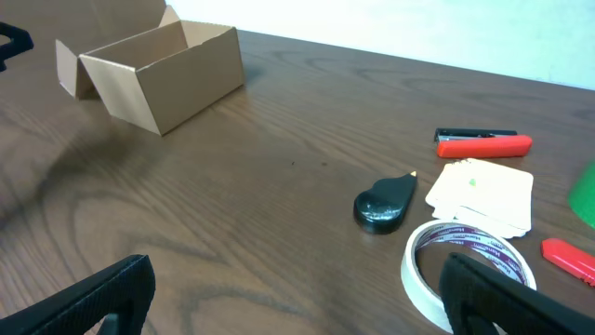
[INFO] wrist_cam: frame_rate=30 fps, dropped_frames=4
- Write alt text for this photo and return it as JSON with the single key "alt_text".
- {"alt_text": "A wooden table with an open cardboard box on the left and a white roll of tape among small items on the right"}
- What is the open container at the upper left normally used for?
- A cardboard box is normally used for storing or shipping things.
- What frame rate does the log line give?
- The log line gives a frame rate of 30 fps.
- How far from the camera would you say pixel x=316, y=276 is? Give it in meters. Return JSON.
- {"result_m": 0.255}
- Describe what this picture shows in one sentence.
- Dark gripper fingers reach over a brown wood-grain table holding an open cardboard box, a white tape roll, a small stack of pale paper, a shiny black object and some red items.
